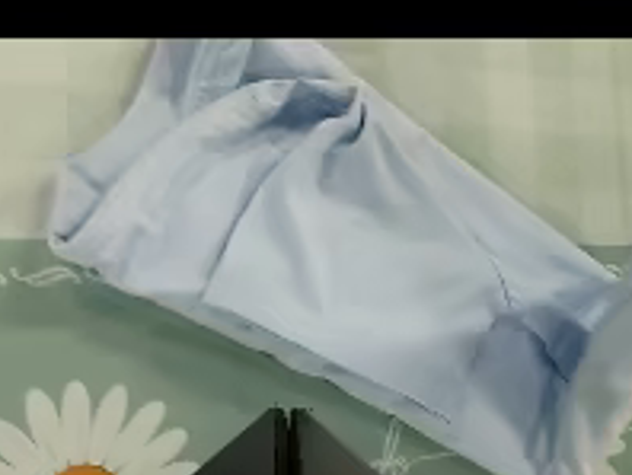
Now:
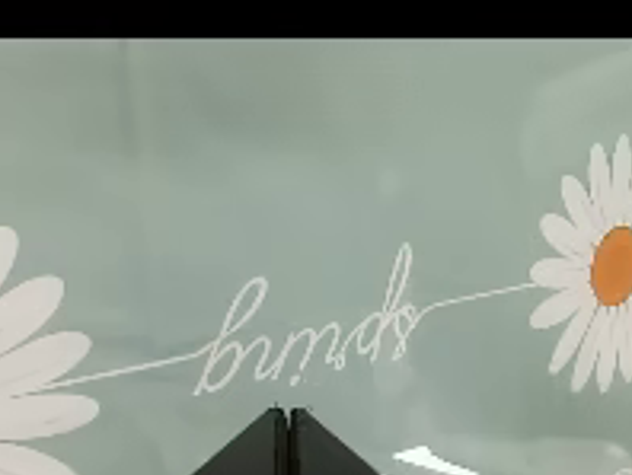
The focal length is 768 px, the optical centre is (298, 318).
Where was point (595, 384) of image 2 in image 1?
out of view
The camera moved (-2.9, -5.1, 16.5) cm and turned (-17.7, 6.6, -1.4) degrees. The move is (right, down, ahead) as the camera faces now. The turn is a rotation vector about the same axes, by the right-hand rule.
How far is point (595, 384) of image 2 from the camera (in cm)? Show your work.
In image 1: out of view, so can't triangulate
Depth by eye ≈ 37.1 cm
